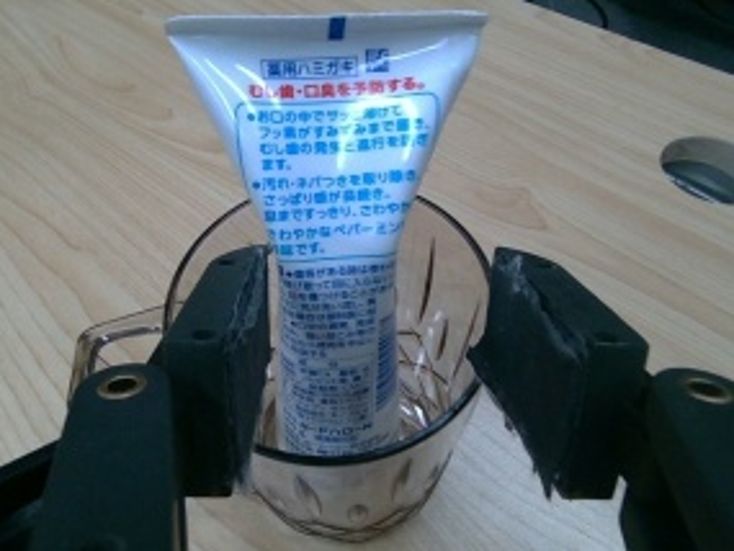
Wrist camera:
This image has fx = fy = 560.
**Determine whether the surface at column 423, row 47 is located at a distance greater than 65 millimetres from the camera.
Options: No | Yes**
Yes

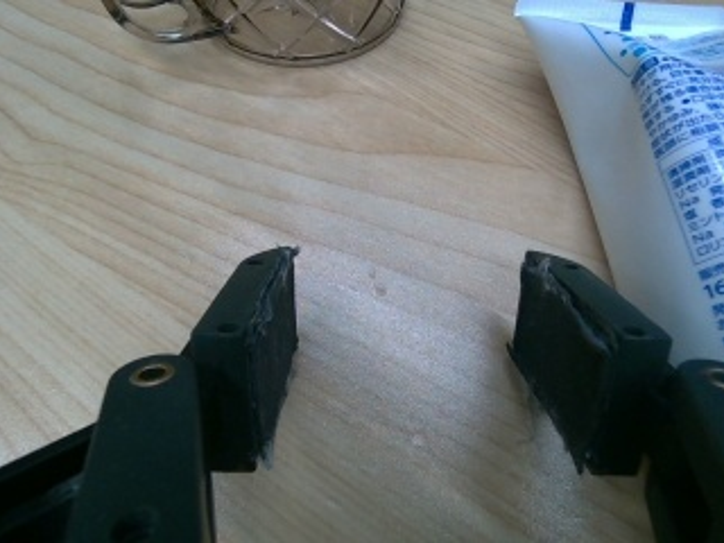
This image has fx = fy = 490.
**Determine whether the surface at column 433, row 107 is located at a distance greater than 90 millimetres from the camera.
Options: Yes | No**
Yes

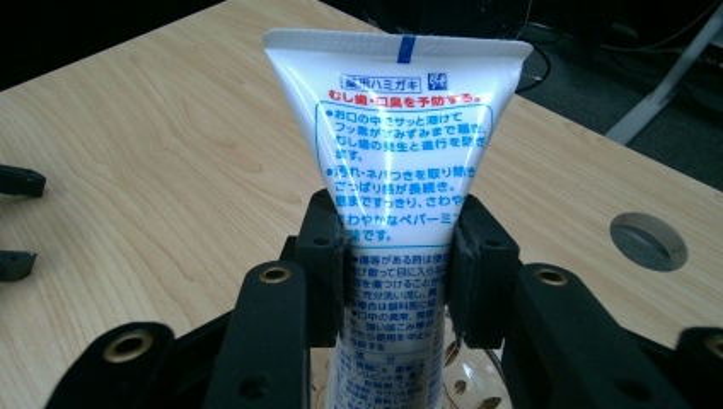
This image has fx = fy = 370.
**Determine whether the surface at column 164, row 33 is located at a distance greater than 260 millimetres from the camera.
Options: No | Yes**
Yes

